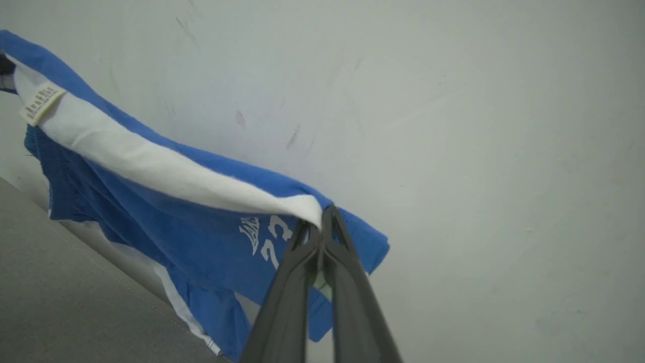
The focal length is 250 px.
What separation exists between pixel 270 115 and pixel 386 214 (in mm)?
134

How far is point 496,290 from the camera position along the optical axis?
0.212 meters

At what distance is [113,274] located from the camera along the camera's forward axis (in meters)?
0.413

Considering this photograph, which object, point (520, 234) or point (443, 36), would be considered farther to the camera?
point (520, 234)

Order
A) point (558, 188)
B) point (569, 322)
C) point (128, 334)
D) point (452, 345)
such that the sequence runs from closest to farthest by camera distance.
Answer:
point (558, 188) → point (569, 322) → point (452, 345) → point (128, 334)

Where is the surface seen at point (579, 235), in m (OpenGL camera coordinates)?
(0.188, -0.040, -0.173)

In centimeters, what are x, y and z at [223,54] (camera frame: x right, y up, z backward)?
(-8.3, 10.8, -21.1)

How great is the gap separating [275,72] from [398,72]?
9.6 centimetres

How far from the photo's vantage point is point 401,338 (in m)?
0.274

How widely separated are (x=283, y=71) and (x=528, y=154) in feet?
0.615

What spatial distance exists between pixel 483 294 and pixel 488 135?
144 millimetres

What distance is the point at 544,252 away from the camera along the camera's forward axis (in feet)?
0.610

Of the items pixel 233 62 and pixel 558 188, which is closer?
pixel 558 188

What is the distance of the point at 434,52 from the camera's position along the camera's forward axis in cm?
16.1

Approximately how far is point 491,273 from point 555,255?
0.155 ft

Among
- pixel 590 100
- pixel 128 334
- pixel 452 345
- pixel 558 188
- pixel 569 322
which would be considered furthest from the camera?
pixel 128 334

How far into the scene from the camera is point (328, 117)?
0.202 metres

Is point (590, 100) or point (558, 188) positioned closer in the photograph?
point (590, 100)

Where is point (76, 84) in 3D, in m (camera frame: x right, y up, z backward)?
(-0.147, 0.058, -0.144)

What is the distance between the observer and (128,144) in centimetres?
12.2

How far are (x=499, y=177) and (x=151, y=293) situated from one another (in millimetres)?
519

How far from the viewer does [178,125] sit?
26.0 centimetres

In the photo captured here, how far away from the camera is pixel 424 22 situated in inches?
6.17
